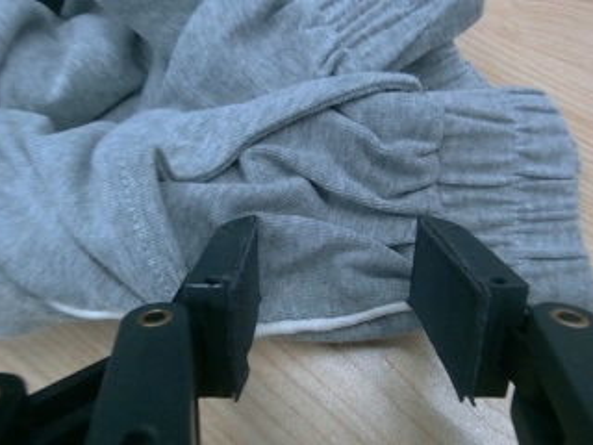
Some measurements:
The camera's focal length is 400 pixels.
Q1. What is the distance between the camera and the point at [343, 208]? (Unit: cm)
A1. 11.9

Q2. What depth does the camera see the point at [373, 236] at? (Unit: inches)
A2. 4.5

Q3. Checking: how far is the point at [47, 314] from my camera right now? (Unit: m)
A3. 0.100

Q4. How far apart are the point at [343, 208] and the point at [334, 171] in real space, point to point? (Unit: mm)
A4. 11

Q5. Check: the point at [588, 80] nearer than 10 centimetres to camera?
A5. no

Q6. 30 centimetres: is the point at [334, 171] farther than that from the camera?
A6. no

